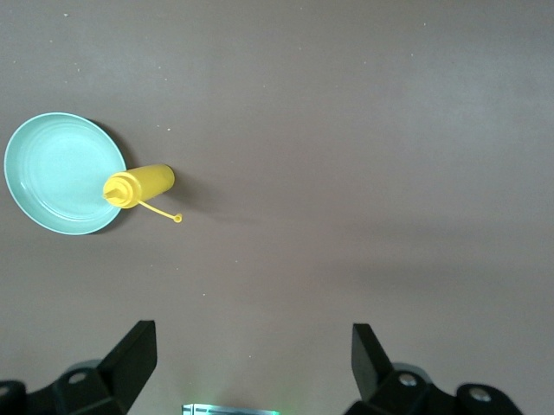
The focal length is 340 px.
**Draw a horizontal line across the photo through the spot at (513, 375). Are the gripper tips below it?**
no

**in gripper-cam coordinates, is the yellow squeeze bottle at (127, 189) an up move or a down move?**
up

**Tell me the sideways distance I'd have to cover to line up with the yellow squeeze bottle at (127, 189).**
left 0.175 meters

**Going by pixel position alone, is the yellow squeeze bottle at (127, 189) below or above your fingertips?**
above

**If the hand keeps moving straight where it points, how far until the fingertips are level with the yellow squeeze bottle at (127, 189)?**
0.260 meters

